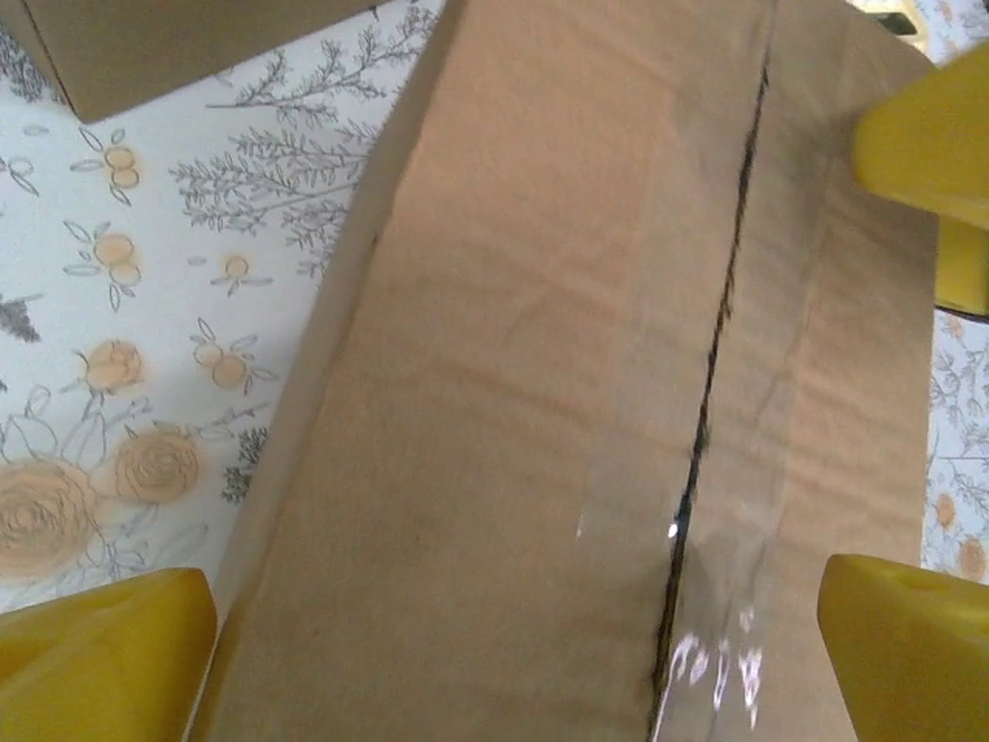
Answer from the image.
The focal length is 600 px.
<question>How far is the brown box at x=112, y=54 displaced vertically from the end effector's aim, in the end effector frame (millimeters)?</question>
<answer>Offset is 80 mm up.</answer>
<question>How much do the fingers need to go left or right to get in line with the brown box at x=112, y=54 (millimeters)?</question>
<answer>Around 135 mm left.</answer>
